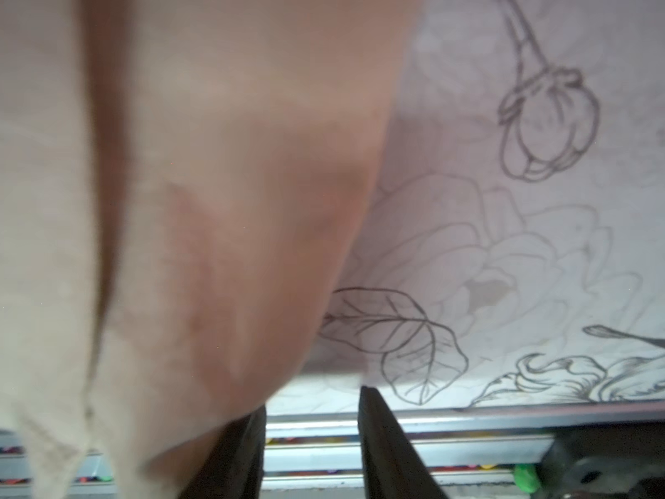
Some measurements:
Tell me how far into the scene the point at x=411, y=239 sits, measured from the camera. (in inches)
approx. 2.9 in

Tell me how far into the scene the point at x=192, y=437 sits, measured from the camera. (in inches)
approx. 3.1 in

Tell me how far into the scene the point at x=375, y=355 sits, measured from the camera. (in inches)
approx. 3.8 in

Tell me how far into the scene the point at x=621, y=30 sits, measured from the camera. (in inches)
approx. 2.1 in

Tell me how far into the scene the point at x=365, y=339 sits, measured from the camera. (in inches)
approx. 3.6 in

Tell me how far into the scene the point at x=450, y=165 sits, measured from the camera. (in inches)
approx. 2.5 in

